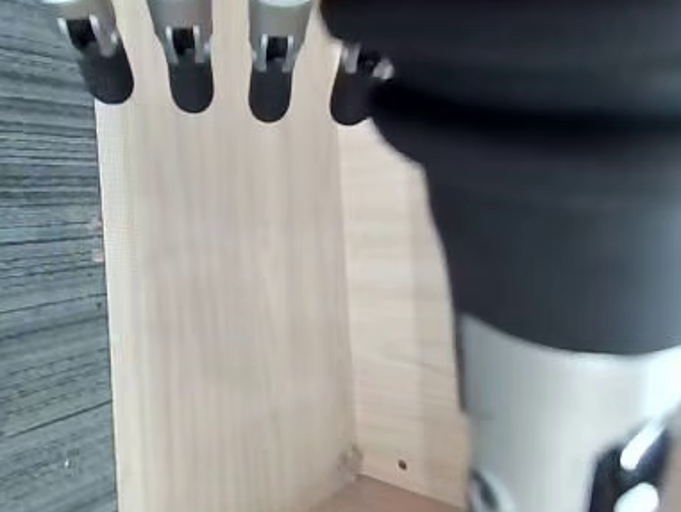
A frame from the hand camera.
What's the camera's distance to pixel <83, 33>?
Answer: In this image, the depth of pixel <83, 33> is roughly 0.125m.
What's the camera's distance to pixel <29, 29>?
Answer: In this image, the depth of pixel <29, 29> is roughly 0.465m.
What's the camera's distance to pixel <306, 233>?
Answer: In this image, the depth of pixel <306, 233> is roughly 0.705m.
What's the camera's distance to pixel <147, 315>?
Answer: In this image, the depth of pixel <147, 315> is roughly 0.515m.
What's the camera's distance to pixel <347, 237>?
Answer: In this image, the depth of pixel <347, 237> is roughly 0.762m.
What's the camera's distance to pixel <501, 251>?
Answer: In this image, the depth of pixel <501, 251> is roughly 0.076m.
